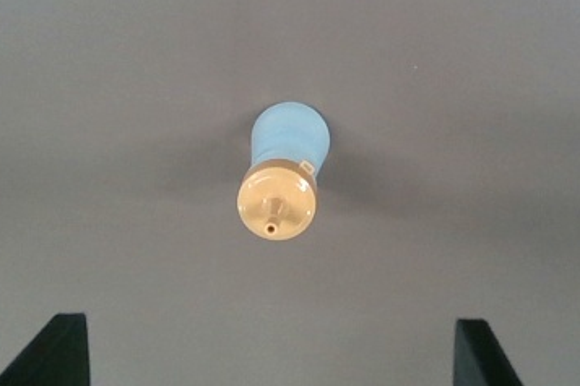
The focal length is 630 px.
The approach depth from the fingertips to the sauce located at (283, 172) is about 25.4 centimeters.
